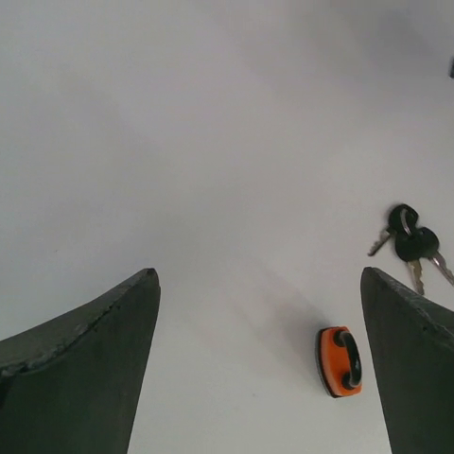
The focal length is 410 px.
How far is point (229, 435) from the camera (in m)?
0.27
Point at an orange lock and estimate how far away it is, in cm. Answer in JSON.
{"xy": [338, 350], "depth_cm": 25.8}
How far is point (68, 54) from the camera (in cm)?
37.1
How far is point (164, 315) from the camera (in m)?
0.30
